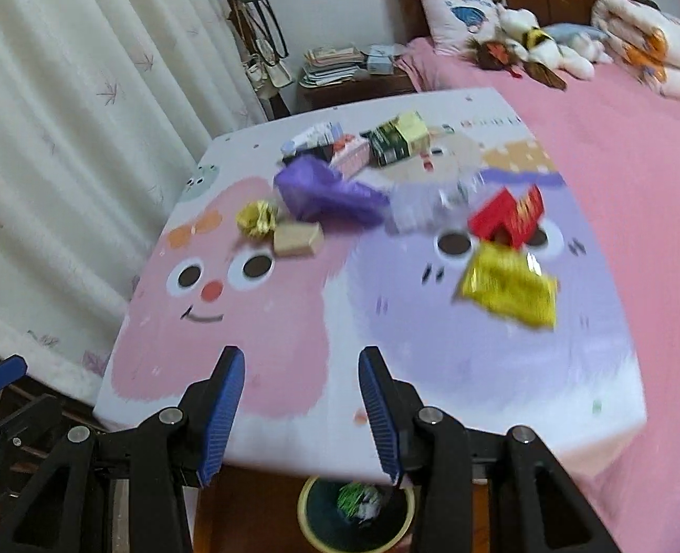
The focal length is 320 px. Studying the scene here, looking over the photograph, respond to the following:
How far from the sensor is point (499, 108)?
49.6 cm

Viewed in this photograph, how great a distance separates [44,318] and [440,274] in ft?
1.858

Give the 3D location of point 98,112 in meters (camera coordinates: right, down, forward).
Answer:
(-0.425, -0.296, 0.396)

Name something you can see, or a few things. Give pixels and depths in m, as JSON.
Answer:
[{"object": "purple bag", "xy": [326, 191], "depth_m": 0.357}, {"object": "gold foil ball", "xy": [258, 218], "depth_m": 0.401}, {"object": "red wrapper", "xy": [510, 215], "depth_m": 0.298}, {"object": "yellow snack packet", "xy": [510, 286], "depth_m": 0.284}, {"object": "small brown box", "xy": [297, 239], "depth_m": 0.384}]

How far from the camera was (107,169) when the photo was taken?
460 mm

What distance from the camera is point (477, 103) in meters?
0.523

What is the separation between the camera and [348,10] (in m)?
1.131

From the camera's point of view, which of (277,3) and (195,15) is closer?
(195,15)

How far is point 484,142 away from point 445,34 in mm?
929

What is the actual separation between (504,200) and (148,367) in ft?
1.651

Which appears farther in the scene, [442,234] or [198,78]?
[198,78]

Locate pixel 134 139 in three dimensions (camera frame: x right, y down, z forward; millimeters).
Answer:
(-407, -276, 505)

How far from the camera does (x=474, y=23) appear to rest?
0.901 metres

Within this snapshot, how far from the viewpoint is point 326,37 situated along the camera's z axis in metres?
1.237

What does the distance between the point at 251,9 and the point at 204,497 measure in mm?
1773

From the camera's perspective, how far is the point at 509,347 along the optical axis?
271 mm

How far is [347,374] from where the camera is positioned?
29.8 centimetres

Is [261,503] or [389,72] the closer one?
[261,503]
